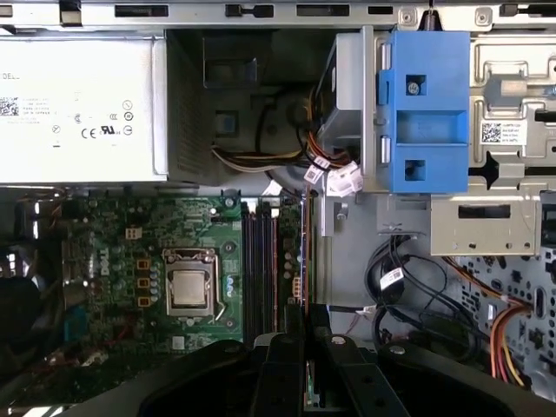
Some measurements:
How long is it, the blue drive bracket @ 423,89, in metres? Roughly 0.082 m at its longest.
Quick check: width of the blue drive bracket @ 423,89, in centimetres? Close to 4.4 cm.
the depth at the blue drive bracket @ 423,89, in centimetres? I'd say 17.6 cm.
